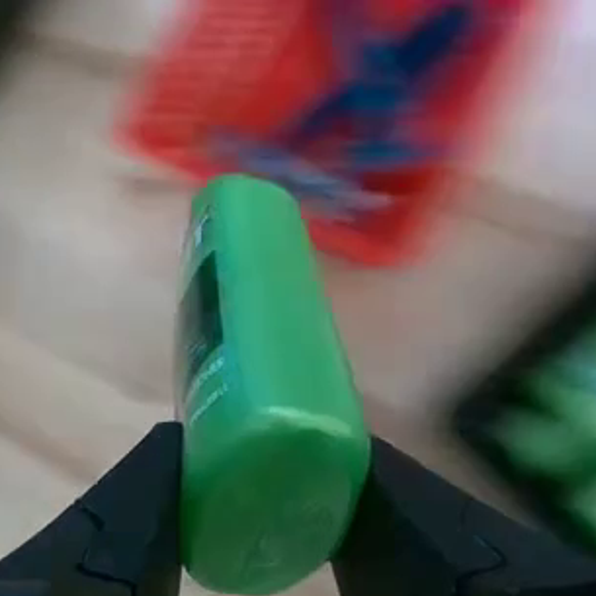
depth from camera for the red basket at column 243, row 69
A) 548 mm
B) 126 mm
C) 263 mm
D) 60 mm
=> C
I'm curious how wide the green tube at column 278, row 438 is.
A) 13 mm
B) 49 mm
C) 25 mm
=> C
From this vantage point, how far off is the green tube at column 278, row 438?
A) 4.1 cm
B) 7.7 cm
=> B
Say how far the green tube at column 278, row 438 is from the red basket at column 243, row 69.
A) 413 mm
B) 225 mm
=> B
